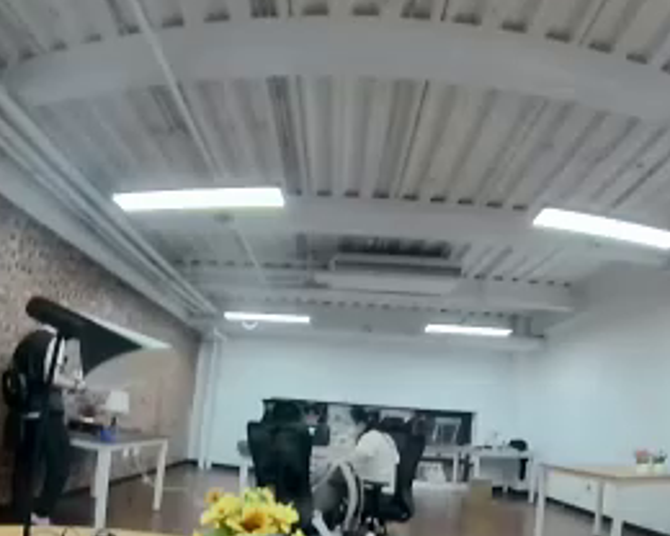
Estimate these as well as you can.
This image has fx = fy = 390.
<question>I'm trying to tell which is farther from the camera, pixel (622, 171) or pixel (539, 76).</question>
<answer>Pixel (622, 171)</answer>
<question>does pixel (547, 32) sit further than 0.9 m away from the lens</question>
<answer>Yes</answer>
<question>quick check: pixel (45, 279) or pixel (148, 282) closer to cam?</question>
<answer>Pixel (45, 279)</answer>
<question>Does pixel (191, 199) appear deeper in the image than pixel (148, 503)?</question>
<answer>No</answer>
